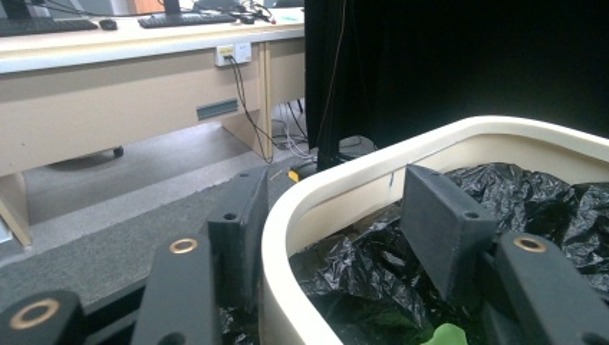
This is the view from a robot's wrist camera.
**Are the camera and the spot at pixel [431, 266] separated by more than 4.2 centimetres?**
yep

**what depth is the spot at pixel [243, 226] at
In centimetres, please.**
7.2 centimetres

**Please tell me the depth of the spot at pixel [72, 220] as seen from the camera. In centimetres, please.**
135.0 centimetres

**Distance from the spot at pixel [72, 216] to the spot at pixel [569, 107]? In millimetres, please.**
1910 millimetres

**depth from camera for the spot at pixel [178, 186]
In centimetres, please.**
157.8 centimetres

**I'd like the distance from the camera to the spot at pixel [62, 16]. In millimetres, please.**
1373 millimetres

